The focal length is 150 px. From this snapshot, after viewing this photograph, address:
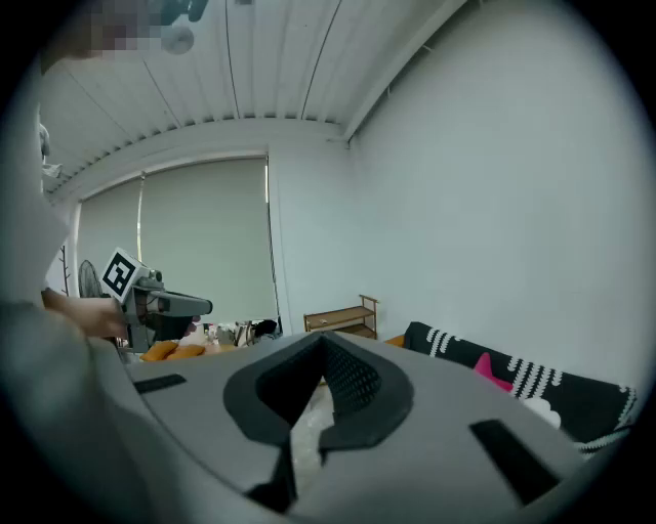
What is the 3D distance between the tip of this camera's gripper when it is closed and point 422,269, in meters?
1.257

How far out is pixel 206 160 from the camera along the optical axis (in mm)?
1439

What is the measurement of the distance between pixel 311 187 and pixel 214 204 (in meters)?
1.135

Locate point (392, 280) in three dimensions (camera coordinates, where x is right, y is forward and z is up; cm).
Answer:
(63.4, 144.4, -21.1)

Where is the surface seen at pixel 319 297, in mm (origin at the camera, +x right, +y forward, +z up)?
(-88, 1652, -413)

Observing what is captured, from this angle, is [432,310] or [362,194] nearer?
[432,310]

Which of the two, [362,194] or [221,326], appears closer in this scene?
[221,326]

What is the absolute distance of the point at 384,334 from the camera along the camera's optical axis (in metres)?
1.558

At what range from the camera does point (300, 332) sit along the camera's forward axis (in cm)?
158.5

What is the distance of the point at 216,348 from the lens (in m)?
1.246

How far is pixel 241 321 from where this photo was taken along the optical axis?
152.3 centimetres

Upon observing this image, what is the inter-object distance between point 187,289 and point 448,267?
2464 mm

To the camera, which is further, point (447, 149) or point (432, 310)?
point (432, 310)

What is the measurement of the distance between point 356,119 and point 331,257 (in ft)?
5.404

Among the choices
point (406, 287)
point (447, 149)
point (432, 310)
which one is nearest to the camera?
point (447, 149)

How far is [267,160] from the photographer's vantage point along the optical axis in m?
1.662

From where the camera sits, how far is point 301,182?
165.7cm

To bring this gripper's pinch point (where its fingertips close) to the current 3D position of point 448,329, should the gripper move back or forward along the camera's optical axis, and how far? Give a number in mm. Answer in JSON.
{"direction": "forward", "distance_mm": 768}

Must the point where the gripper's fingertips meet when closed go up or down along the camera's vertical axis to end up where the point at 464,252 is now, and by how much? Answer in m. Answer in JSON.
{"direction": "up", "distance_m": 0.098}

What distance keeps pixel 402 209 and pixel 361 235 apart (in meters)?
0.629

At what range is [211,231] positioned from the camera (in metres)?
1.476

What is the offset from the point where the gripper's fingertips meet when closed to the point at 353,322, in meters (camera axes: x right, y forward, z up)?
(0.307, 1.611, -0.689)

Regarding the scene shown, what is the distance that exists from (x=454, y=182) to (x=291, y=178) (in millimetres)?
1560

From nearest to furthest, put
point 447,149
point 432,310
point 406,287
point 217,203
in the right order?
point 447,149, point 432,310, point 406,287, point 217,203

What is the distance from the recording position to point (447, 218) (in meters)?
0.876

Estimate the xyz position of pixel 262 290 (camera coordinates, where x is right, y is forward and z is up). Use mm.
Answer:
(-702, 1601, -336)

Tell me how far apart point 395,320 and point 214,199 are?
2377 mm
